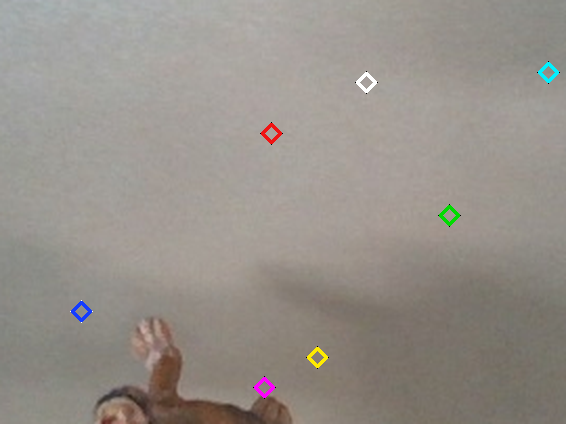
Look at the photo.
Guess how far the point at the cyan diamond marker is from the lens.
19.7 cm
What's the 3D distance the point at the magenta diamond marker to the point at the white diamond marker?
9.0 cm
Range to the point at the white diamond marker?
20.3 cm
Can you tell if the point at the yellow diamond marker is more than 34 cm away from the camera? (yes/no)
No
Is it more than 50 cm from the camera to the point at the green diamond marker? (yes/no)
No
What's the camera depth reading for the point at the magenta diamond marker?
23.2 cm
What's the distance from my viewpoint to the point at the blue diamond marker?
23.3 cm
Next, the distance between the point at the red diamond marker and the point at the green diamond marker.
5.0 cm
